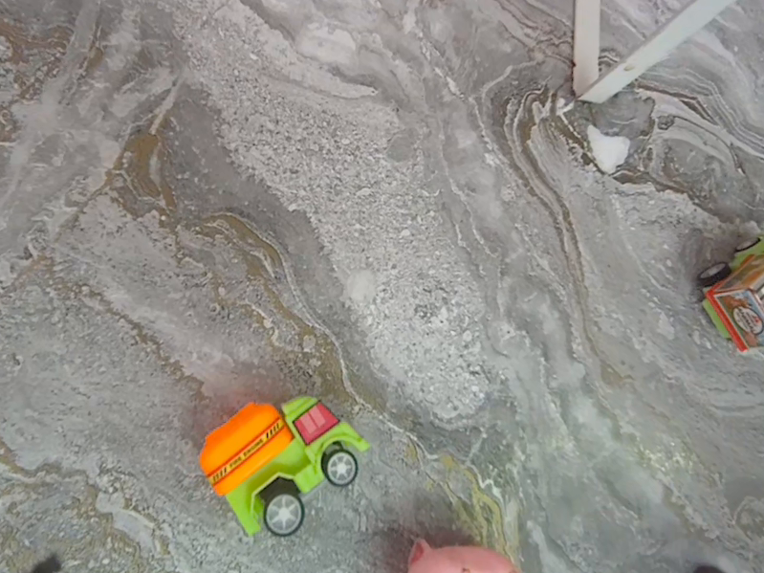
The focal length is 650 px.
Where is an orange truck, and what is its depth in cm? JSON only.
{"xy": [276, 451], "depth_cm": 20.9}
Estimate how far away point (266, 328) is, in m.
0.239
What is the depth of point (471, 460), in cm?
24.9
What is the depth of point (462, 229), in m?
0.264
